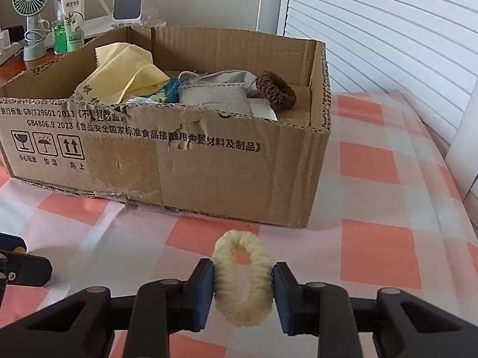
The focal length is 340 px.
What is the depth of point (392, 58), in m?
0.474
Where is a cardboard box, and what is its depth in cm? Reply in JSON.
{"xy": [178, 156], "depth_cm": 20.0}
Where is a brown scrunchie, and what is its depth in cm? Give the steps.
Position in the image: (269, 83)
Edge pixels: (259, 74), (292, 107)
Size in the image = √((292 − 259)² + (107 − 74)²) = 47 px
True size ≈ 4.7 cm
Depth = focal length × true size ÷ size in the image = 340 × 4.7 ÷ 47 = 34.0 cm
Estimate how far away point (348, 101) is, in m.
0.398
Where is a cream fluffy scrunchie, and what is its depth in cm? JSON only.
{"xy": [249, 312], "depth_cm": 12.9}
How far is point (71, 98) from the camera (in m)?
0.271
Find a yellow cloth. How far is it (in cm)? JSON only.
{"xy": [125, 72], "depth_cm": 29.1}
